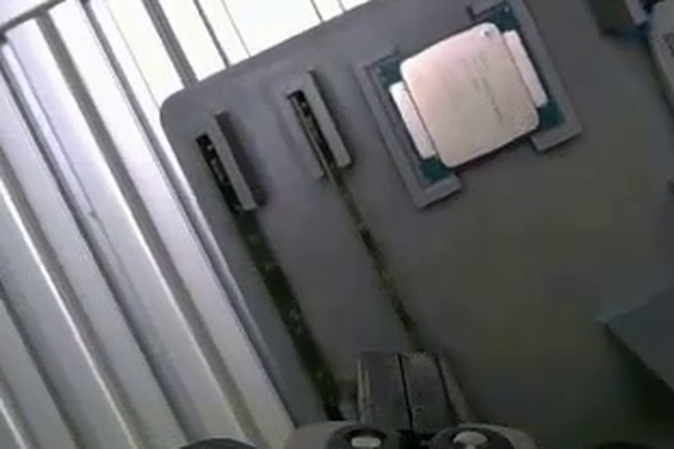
[request] To slide the square silver processor toward the ram, which way do I push it, right or left, from the camera's view?
A: left B: right
[reply] A: left
[request] Would the NumPy slice img[:, img.shape[1] // 2:] include the part of the grey plastic parts holder @ (551, 260)?
A: yes B: no
[reply] A: yes
[request] To slide the square silver processor until it touches the ram, which way, right or left, must the square silver processor be pushed as seen in the image?
A: left B: right
[reply] A: left
[request] If the camera had to face away from the grey plastic parts holder @ (551, 260), which way would it rotate, left or right?
A: right B: left
[reply] B: left
